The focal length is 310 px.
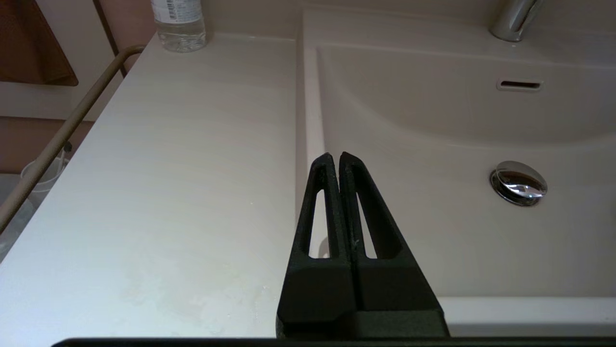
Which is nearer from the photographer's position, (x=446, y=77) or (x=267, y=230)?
(x=267, y=230)

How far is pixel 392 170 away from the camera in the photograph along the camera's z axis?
1.444 ft

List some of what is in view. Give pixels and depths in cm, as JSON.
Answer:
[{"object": "counter", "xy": [168, 168], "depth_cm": 34.6}]

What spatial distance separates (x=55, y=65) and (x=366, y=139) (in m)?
0.598

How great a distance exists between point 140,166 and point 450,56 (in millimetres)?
423

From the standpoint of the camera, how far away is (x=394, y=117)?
480 mm

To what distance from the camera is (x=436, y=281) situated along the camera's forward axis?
1.108 ft

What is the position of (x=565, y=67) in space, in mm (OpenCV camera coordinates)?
(371, -162, 444)

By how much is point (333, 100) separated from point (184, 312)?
0.321m

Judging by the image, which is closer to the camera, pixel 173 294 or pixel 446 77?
pixel 173 294

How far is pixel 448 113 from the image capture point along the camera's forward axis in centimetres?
48.0

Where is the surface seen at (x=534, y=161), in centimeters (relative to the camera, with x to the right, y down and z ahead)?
(36.2, -2.8, 49.3)

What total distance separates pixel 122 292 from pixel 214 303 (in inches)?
3.03

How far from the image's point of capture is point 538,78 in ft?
1.485

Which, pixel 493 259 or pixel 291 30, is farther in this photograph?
pixel 291 30

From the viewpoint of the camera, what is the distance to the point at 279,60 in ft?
1.647

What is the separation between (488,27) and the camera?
19.93 inches

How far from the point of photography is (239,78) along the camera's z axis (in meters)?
0.461
